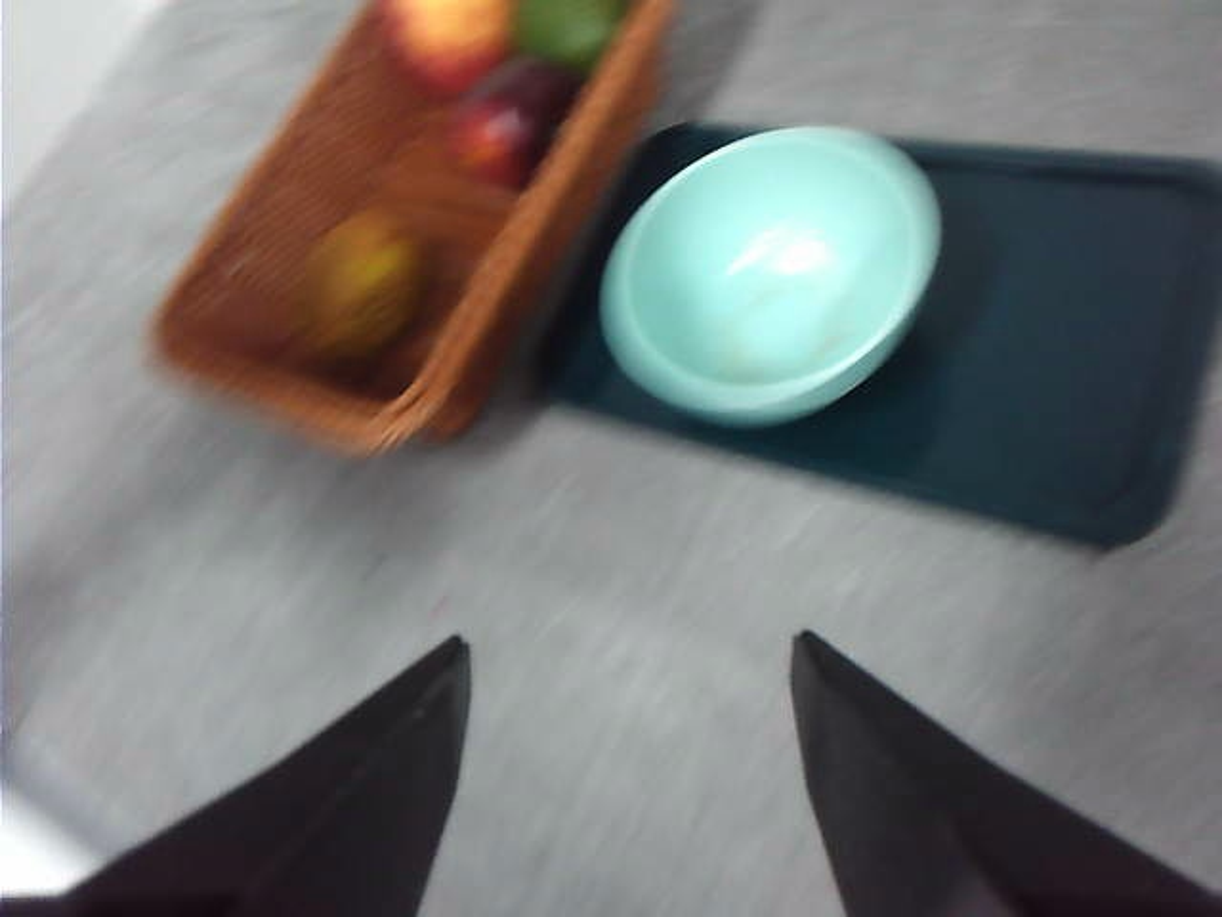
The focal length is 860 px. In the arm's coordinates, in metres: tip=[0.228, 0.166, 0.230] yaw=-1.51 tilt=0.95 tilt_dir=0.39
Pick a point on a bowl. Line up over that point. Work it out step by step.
Bowl: at (772, 266)
Going straight down, the gripper lands at: (876, 823)
Offset right in the image ≈ -0.011 m
Offset up in the image ≈ 0.225 m
Image right, in the arm's axes = (cos(yaw), sin(yaw)) = (cos(-1.51), sin(-1.51)) = (0.061, -0.998)
Image up, in the arm's axes = (-sin(yaw), cos(yaw)) = (0.998, 0.061)
Move = offset right * image right + offset up * image up = -0.011 * (0.061, -0.998) + 0.225 * (0.998, 0.061) = (0.224, 0.025) m
New position = tip + move = (0.228, 0.166) + (0.224, 0.025) = (0.452, 0.191) m
Distance to move = sqrt(0.224^2 + 0.025^2) = 0.225 m
Lined up to begin with (within 0.02 m)? 0.225 >= 0.02, so no
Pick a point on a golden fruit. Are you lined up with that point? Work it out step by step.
Golden fruit: at (365, 285)
Going straight down, the gripper lands at: (876, 823)
Offset right in the image ≈ -0.204 m
Offset up in the image ≈ 0.245 m
Image right, in the arm's axes = (cos(yaw), sin(yaw)) = (cos(-1.51), sin(-1.51)) = (0.061, -0.998)
Image up, in the arm's axes = (-sin(yaw), cos(yaw)) = (0.998, 0.061)
Move = offset right * image right + offset up * image up = -0.204 * (0.061, -0.998) + 0.245 * (0.998, 0.061) = (0.232, 0.219) m
New position = tip + move = (0.228, 0.166) + (0.232, 0.219) = (0.460, 0.385) m
Distance to move = sqrt(0.232^2 + 0.219^2) = 0.319 m
Lined up (within 0.02 m)? 0.319 >= 0.02, so no
